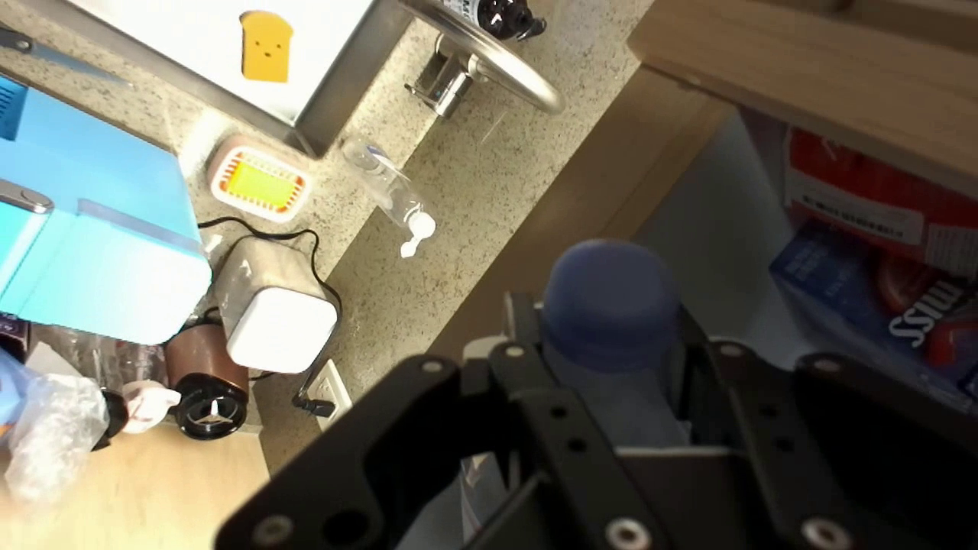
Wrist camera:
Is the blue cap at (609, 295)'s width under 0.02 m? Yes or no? No
